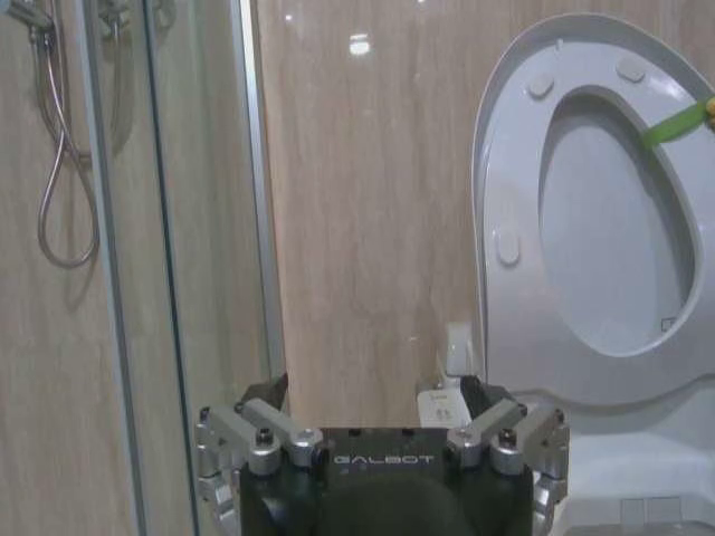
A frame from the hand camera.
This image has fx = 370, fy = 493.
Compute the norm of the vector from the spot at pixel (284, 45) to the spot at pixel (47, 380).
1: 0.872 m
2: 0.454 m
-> 1
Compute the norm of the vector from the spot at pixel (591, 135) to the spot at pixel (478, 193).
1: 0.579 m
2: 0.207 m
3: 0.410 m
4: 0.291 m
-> 2
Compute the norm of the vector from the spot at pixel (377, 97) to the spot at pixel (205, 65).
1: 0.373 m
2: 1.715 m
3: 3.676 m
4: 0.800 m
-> 1
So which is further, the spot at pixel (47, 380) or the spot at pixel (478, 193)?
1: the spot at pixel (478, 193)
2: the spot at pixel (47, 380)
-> 2
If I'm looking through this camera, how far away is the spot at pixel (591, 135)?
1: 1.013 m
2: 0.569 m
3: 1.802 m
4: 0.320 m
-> 2
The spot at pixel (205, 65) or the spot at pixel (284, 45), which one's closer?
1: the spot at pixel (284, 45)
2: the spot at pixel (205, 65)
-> 2
